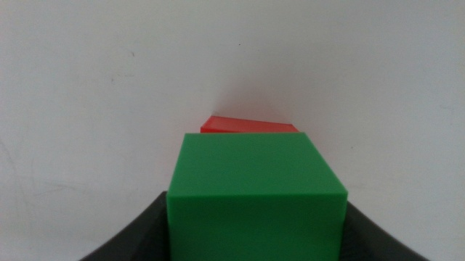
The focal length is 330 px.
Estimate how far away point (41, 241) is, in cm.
22.0
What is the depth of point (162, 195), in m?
0.11
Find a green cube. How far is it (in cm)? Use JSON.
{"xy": [253, 196], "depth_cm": 9.6}
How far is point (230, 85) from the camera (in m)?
0.20
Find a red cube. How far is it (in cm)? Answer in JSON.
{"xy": [247, 125], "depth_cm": 19.6}
